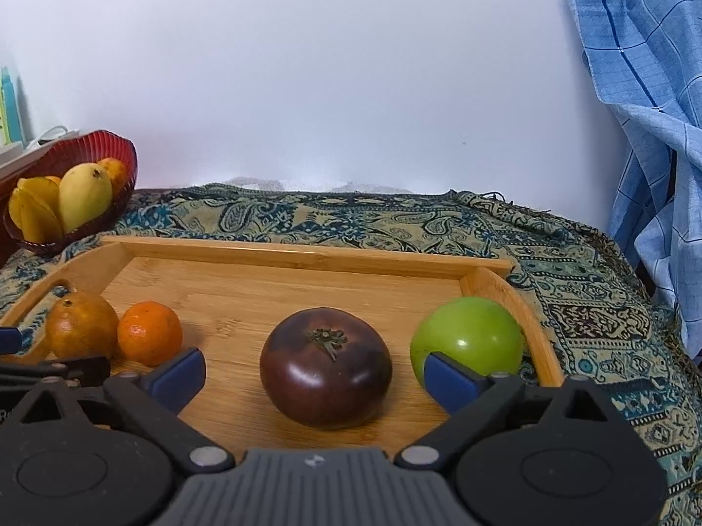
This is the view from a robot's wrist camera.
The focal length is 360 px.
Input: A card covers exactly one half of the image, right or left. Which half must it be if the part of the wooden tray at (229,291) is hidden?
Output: left
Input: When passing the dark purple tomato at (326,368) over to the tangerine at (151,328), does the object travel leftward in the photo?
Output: yes
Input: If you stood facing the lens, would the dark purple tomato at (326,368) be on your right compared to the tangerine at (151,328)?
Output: no
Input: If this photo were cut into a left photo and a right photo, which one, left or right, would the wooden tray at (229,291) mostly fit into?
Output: left
